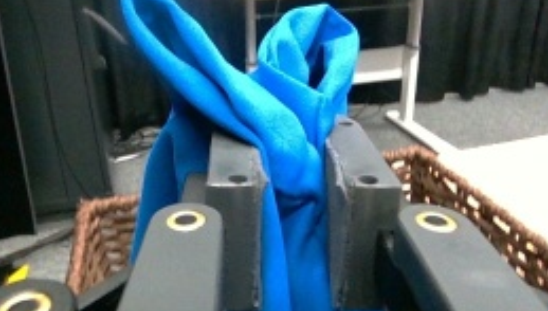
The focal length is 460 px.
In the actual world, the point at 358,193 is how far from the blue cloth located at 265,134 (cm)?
Looks like 2.4 centimetres.

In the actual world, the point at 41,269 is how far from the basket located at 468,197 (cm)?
Looks like 123.0 centimetres.

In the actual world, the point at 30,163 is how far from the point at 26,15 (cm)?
Looks like 43.7 centimetres.

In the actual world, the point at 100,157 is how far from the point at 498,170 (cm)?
Looks like 115.4 centimetres.

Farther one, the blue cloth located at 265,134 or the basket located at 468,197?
It's the basket.

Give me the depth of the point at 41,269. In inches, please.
48.6 inches from the camera.

